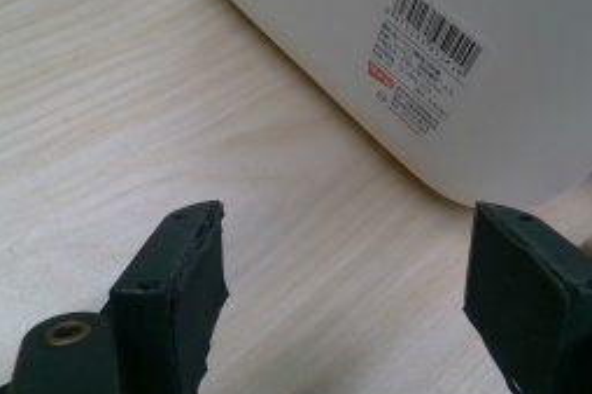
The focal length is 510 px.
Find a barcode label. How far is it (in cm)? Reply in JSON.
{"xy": [413, 12], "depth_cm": 11.8}
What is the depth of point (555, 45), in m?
0.10
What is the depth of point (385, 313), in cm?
14.6
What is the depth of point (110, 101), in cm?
16.8
